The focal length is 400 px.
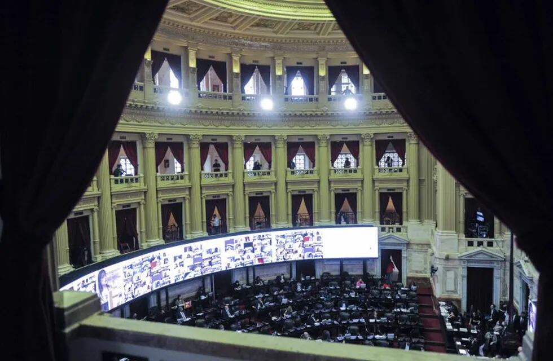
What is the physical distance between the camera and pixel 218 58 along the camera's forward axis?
1986 cm

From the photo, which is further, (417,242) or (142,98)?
(417,242)

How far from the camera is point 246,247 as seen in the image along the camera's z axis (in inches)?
725

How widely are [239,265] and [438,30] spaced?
659 inches

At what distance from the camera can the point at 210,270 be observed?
17172 millimetres

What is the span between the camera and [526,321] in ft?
43.2

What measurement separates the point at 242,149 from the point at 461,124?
18.3 m

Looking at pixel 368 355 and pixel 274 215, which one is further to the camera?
pixel 274 215

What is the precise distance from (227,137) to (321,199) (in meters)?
6.11

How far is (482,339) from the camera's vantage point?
506 inches

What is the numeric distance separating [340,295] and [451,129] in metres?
15.7

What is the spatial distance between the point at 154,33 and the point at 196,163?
15916mm

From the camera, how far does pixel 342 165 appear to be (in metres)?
22.6

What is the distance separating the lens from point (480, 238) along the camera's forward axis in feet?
56.0

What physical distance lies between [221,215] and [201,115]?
512 cm

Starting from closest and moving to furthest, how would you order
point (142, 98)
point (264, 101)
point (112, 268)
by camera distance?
point (112, 268)
point (142, 98)
point (264, 101)

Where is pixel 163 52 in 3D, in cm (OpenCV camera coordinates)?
(-506, -574, 1777)

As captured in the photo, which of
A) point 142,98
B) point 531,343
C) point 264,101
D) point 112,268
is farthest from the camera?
point 264,101

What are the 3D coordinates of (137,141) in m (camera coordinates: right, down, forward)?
(-6.04, -1.68, 17.16)

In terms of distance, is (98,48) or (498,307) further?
(498,307)

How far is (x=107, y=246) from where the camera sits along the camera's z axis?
15.2 metres

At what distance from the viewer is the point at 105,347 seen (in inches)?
138

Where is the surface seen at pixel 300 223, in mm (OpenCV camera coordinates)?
(1318, 2341, 21719)
